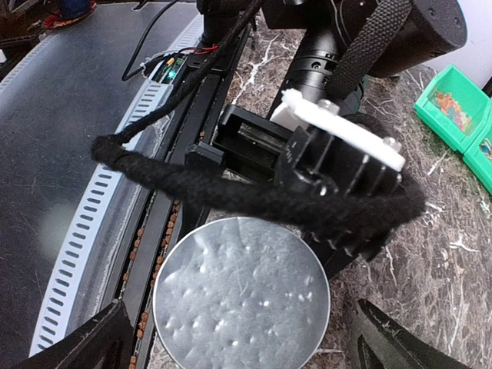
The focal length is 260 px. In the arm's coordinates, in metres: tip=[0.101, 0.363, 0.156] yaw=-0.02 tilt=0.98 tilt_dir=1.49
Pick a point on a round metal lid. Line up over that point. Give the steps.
Round metal lid: at (241, 291)
Where the gripper would land: (237, 319)
Gap right in the image ≈ 0.002 m
Gap up in the image ≈ 0.013 m
Image right, in the arm's axes = (cos(yaw), sin(yaw)) = (cos(-0.02), sin(-0.02)) = (1.000, -0.020)
Image up, in the arm's axes = (-sin(yaw), cos(yaw)) = (0.020, 1.000)
Move = gap right × image right + gap up × image up = 0.002 × (1.000, -0.020) + 0.013 × (0.020, 1.000) = (0.002, 0.013) m
Goal = tip + move = (0.101, 0.363) + (0.002, 0.013) = (0.103, 0.376) m
Distance to move = √(0.002² + 0.013²) = 0.013 m
Lined up before moving (within 0.02 m)? 0.013 < 0.02, so yes
